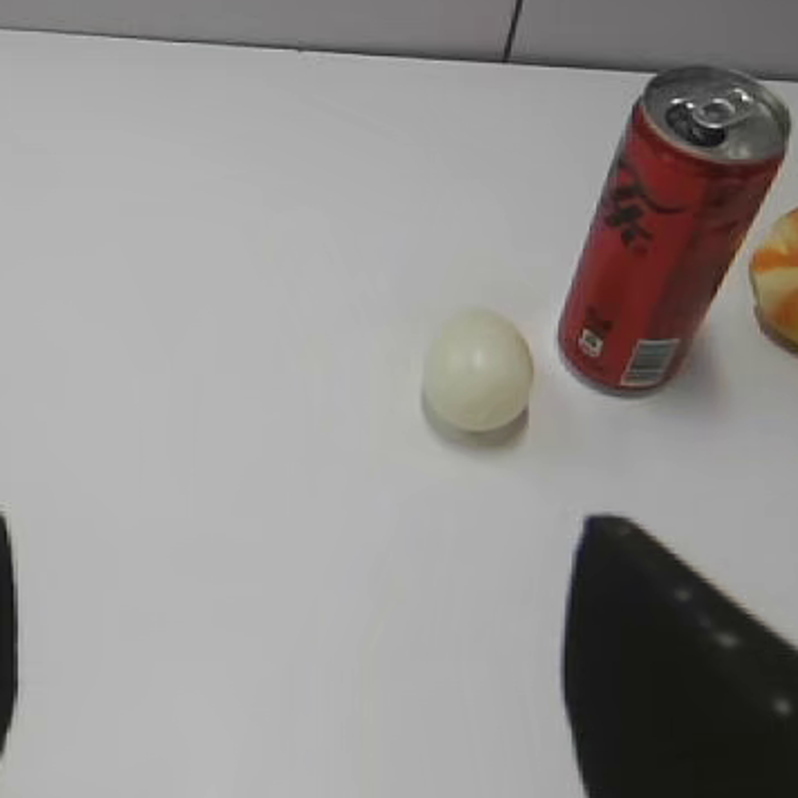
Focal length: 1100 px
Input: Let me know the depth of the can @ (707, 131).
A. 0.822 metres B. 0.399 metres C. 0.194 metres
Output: B
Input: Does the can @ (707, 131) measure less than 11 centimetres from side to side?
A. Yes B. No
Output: A
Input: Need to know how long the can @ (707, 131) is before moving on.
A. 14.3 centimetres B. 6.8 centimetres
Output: A
